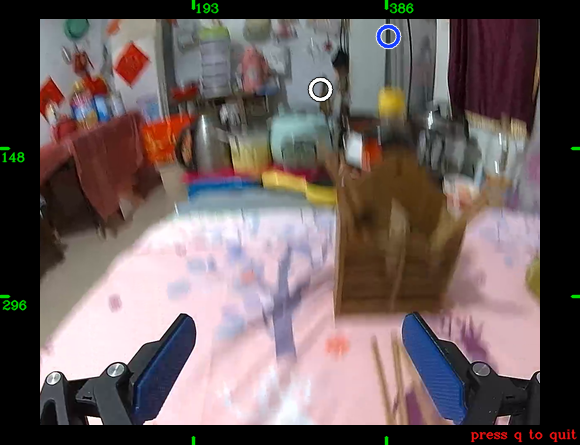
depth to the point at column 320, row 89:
211.1 centimetres
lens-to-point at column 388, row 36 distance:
162.9 centimetres
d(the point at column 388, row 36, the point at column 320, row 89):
80.3 centimetres
